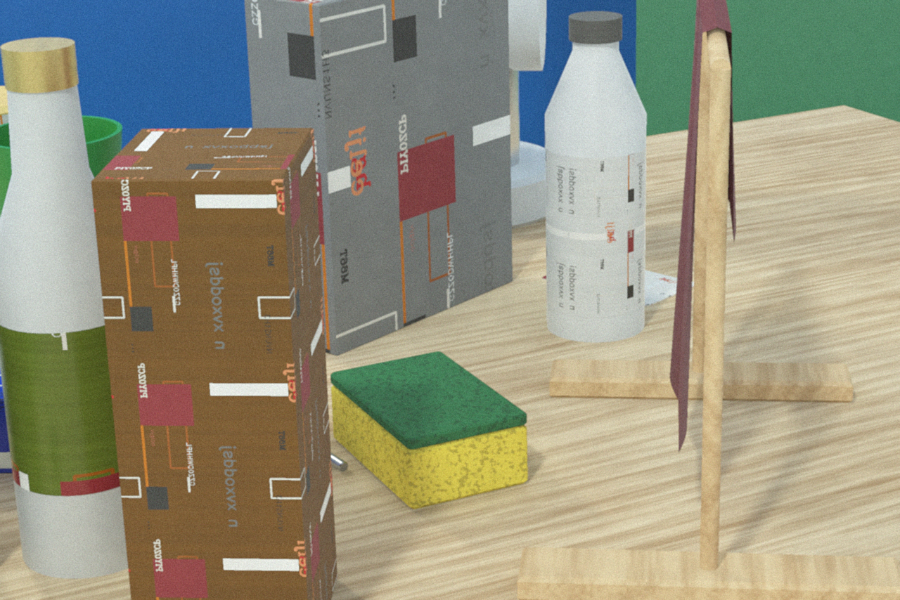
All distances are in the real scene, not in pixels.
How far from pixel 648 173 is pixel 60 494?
0.717 meters

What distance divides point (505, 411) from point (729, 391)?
0.156 meters

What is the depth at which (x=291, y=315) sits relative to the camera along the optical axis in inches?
26.23

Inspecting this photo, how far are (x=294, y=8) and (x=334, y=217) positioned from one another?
0.118 m

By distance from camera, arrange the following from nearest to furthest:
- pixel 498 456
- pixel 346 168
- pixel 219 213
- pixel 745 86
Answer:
pixel 219 213 → pixel 498 456 → pixel 346 168 → pixel 745 86

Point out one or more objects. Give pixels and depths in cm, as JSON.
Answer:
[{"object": "sponge", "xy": [429, 428], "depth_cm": 84.5}, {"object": "box", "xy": [218, 363], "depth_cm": 67.3}]

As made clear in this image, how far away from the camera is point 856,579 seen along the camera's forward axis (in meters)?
0.748

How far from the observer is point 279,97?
101.1 cm

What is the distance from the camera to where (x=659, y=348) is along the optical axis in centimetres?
103.8

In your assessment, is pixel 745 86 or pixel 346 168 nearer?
pixel 346 168

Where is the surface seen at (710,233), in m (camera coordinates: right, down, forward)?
(0.103, -0.026, 0.711)

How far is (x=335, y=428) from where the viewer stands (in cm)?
92.2

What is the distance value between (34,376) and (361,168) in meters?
0.309

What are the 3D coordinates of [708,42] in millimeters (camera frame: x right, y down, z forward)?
(105, -105, 734)

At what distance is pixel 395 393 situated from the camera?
0.887 meters

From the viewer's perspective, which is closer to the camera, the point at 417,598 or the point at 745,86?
the point at 417,598

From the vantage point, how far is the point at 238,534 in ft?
2.285

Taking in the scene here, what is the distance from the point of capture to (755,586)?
29.42 inches
